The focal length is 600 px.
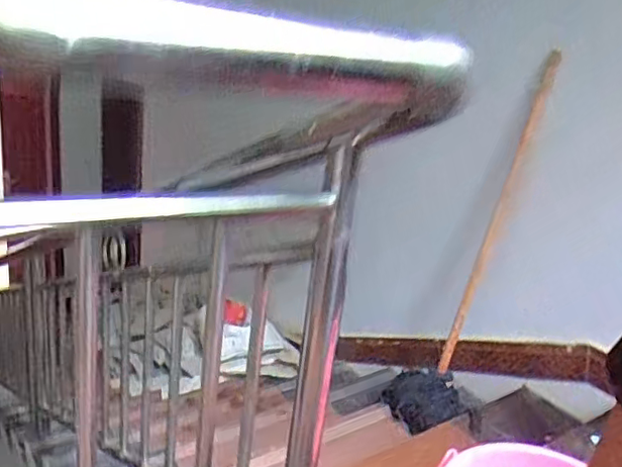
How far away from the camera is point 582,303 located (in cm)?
178.6

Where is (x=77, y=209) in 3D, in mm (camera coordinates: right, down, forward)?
(-218, -22, 560)

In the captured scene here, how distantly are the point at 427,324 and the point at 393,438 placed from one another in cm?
54.1

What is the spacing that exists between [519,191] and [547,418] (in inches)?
25.99

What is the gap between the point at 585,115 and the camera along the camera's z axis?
1663 millimetres

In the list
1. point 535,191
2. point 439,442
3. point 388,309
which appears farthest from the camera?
point 388,309

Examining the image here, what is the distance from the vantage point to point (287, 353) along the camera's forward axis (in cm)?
279.6

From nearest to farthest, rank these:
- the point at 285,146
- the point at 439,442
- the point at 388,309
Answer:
the point at 285,146, the point at 439,442, the point at 388,309

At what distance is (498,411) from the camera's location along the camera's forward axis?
1776mm

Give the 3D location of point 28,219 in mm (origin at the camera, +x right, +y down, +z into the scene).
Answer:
(-255, -12, 543)

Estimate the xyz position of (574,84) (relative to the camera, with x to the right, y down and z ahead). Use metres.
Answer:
(0.709, -0.402, 1.621)

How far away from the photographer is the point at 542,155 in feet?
5.678

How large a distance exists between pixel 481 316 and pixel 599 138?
0.637m

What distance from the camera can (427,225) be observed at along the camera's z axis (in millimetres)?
1971

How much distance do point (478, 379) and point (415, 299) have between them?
1.130 ft

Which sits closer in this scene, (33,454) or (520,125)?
(520,125)

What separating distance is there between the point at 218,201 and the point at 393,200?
4.059ft

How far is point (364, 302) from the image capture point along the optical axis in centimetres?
203.5

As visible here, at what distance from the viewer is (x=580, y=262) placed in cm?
179.3

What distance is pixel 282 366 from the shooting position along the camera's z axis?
2723mm

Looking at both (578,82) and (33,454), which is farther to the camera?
(33,454)

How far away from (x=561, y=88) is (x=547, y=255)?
49.5cm

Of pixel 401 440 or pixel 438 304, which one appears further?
pixel 438 304
